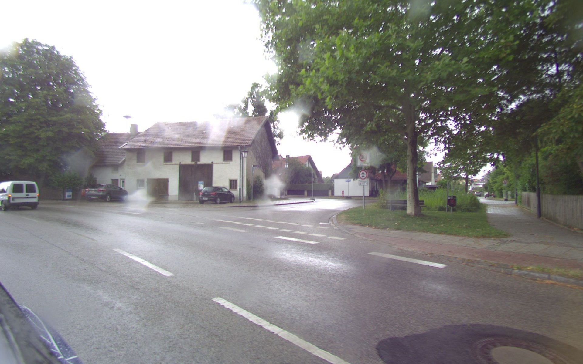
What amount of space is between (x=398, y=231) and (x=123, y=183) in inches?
1196

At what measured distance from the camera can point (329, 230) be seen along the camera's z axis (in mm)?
9784

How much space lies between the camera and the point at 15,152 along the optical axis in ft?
84.5

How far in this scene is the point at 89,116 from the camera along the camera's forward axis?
28975mm

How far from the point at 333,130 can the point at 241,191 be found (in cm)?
1562

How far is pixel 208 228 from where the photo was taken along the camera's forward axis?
10.4 m

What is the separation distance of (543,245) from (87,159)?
3501 cm

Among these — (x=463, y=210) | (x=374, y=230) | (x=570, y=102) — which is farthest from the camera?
(x=463, y=210)

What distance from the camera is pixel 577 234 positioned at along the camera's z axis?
326 inches

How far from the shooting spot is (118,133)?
41901 millimetres

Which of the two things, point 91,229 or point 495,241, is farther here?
point 91,229

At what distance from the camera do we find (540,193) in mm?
14196

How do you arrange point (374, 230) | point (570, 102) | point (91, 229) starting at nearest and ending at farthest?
1. point (570, 102)
2. point (374, 230)
3. point (91, 229)

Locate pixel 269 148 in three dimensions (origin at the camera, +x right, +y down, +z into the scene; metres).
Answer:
(-2.15, -3.95, 37.43)

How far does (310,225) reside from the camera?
1103cm

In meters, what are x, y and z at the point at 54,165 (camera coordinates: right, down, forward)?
(-22.06, -1.45, 28.80)

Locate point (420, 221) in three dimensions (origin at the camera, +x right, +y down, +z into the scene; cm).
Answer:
(497, 149, 1132)

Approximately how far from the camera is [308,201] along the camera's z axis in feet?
101

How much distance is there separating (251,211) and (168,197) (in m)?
16.2

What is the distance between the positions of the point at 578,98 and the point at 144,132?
36.3m

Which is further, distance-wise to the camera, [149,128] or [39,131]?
[149,128]

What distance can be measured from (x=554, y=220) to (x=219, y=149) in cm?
2505

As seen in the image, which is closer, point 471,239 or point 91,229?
point 471,239
